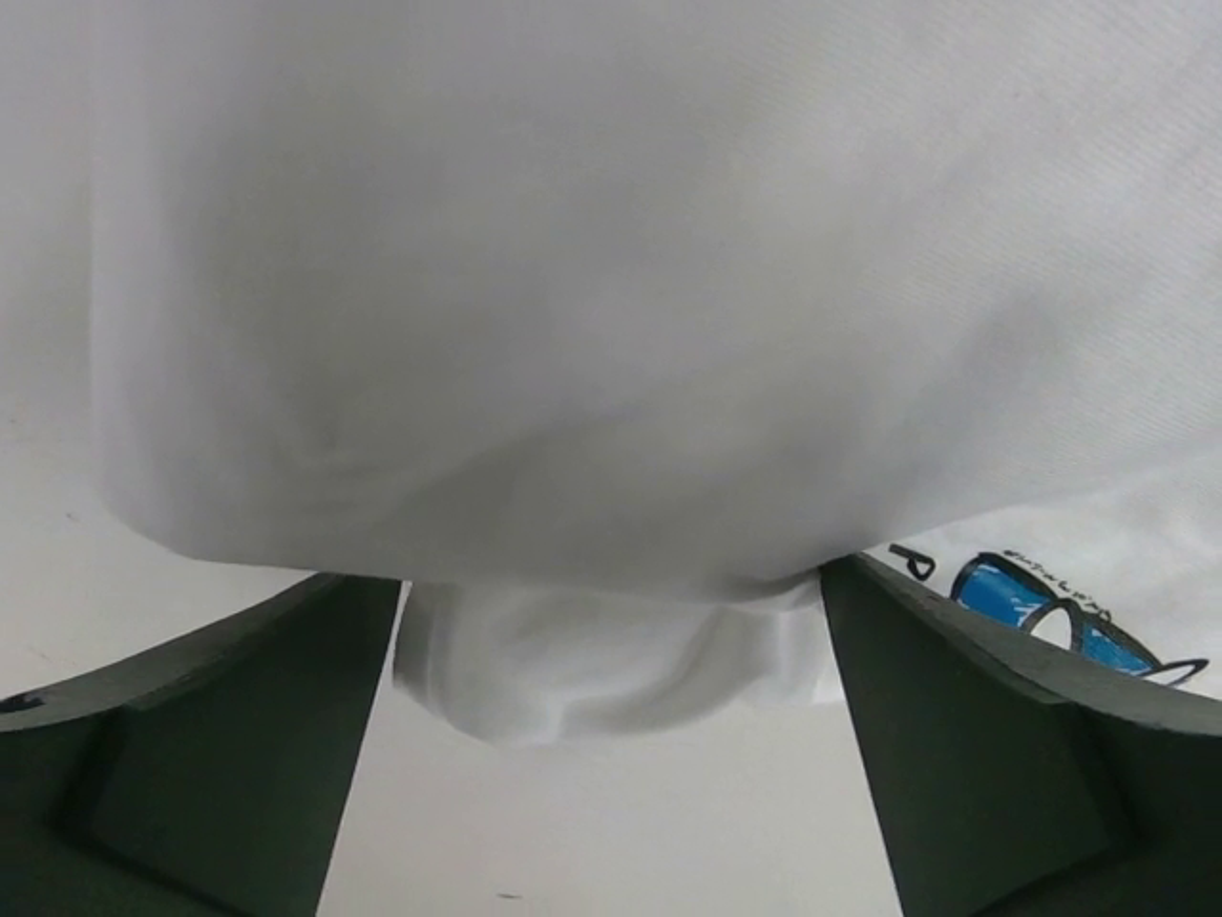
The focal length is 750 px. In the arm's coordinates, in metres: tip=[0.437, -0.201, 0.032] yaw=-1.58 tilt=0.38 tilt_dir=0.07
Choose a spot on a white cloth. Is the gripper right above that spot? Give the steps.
White cloth: pixel (611, 287)
Going straight down, the gripper lands at: (606, 556)
Offset right in the picture ≈ 0.001 m
Offset up in the picture ≈ 0.059 m
Picture right, in the arm's axes = (cos(yaw), sin(yaw)) = (cos(-1.58), sin(-1.58)) = (-0.009, -1.000)
Picture up, in the arm's axes = (-sin(yaw), cos(yaw)) = (1.000, -0.009)
Move = offset right · picture right + offset up · picture up = 0.001 · (-0.009, -1.000) + 0.059 · (1.000, -0.009) = (0.059, -0.002) m
Target = tip + move = (0.437, -0.201) + (0.059, -0.002) = (0.496, -0.203) m
Length of the move = √(0.059² + (-0.002)²) = 0.059 m
Lined up (within 0.02 m)? 0.059 ≥ 0.02, so no
